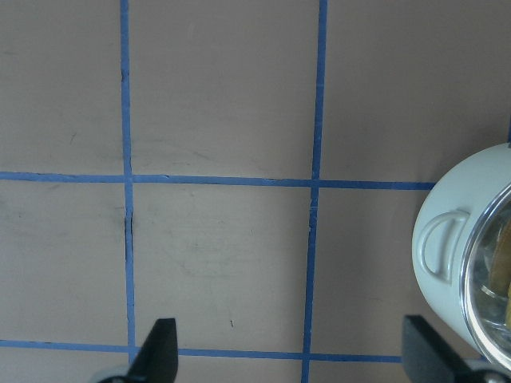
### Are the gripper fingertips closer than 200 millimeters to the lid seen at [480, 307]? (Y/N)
N

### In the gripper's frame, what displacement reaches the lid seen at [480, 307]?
right by 202 millimeters, down by 74 millimeters, forward by 187 millimeters

